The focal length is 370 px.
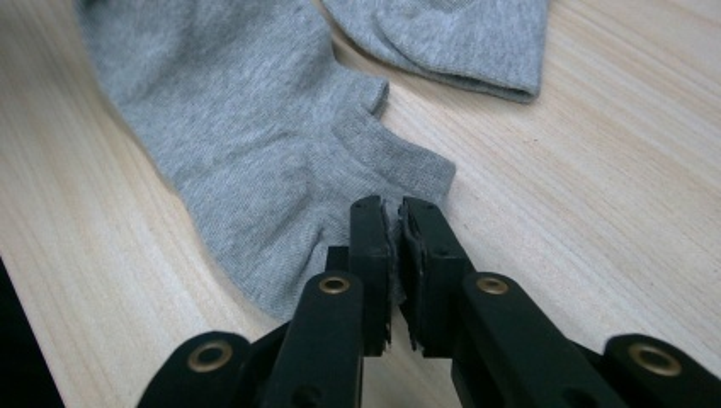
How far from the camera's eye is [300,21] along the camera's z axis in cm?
12.9

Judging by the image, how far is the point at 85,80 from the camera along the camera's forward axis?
15.3 cm

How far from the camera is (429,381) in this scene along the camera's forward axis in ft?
0.33

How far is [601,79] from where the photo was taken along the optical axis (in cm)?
13.5

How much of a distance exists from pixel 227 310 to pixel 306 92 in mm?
72

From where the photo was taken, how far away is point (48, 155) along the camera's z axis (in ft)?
0.46

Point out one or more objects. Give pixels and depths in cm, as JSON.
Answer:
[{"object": "folded sock", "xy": [451, 29], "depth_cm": 13.8}]

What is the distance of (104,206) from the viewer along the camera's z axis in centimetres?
12.9

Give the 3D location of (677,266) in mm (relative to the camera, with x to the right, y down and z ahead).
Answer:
(93, 18, 107)

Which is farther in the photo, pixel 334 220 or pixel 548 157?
pixel 548 157

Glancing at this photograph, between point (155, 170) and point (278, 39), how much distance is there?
62mm

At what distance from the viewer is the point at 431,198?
103 mm

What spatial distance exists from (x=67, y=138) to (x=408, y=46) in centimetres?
13.5

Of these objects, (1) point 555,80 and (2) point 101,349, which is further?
(1) point 555,80

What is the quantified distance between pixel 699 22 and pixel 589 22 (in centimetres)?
4.0

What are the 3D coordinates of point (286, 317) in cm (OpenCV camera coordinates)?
(-1.9, 2.9, 9.4)

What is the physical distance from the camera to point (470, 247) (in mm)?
114
